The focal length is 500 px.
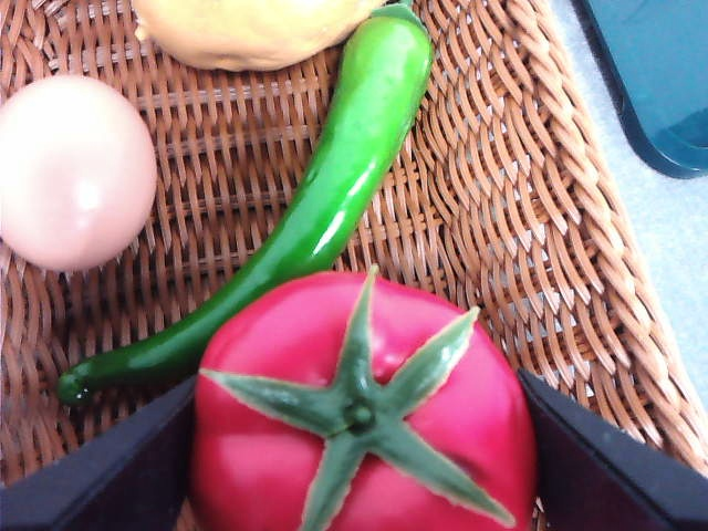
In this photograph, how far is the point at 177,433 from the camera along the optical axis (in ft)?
0.332

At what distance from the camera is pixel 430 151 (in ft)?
0.633

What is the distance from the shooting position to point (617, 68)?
22.7cm

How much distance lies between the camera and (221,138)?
18.6cm

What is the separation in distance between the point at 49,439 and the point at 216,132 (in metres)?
0.114

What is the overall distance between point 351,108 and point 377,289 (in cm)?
7.9

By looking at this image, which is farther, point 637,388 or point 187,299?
point 187,299

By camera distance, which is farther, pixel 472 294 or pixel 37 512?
pixel 472 294

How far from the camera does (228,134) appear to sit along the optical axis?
0.187 m

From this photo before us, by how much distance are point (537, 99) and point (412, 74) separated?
41mm

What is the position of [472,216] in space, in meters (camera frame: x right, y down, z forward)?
(0.039, -0.018, 0.177)

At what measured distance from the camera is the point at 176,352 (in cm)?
14.6

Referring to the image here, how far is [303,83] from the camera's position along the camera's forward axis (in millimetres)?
196

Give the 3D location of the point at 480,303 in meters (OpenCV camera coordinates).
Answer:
(0.042, 0.013, 0.178)

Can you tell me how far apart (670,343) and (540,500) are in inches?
2.28

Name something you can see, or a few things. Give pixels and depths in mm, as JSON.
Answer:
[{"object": "woven basket", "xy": [498, 221], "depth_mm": 167}, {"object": "long green pepper", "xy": [344, 188], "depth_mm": 155}, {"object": "tomato", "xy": [358, 409], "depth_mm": 93}, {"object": "pale pink fruit", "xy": [72, 170], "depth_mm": 137}]

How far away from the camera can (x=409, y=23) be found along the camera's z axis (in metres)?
0.172
